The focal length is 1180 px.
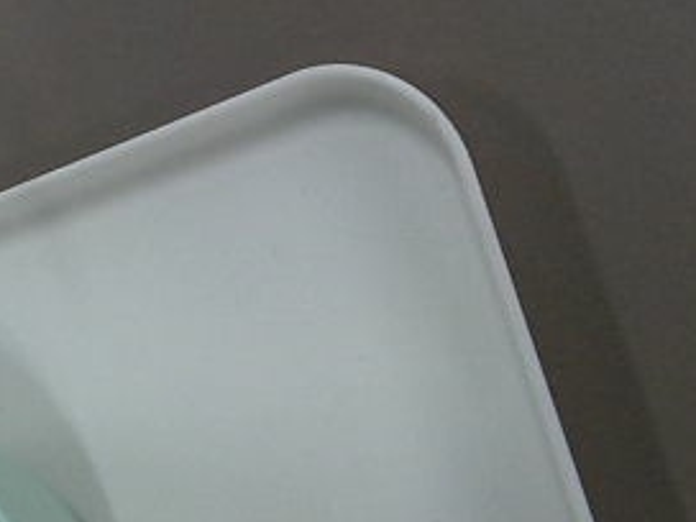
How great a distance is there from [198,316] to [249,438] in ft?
0.110

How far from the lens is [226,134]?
297 mm

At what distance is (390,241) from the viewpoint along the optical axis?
28.7cm

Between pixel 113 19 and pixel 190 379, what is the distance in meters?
0.098

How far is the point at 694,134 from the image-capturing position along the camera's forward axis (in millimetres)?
265

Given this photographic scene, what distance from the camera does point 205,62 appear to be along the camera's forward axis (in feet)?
0.994

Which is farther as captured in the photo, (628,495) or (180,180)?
(180,180)

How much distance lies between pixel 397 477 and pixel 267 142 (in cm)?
8.7

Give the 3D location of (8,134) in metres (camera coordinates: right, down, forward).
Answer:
(-0.095, -0.035, 0.325)

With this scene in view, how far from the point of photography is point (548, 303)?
0.915ft

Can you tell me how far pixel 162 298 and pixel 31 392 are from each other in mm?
50

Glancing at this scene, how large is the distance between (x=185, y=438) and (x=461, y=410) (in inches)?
2.91

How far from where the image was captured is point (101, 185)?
12.23 inches

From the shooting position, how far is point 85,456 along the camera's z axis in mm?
320

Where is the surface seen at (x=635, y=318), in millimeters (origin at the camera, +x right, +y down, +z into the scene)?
(64, 12, 273)

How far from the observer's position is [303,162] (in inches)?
11.54

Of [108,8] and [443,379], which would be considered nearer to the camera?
[443,379]

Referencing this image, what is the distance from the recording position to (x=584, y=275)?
0.276 m

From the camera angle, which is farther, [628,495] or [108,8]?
[108,8]

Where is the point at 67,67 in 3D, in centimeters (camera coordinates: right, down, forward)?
(-7.7, -5.3, 31.7)

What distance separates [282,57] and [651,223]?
0.318 feet
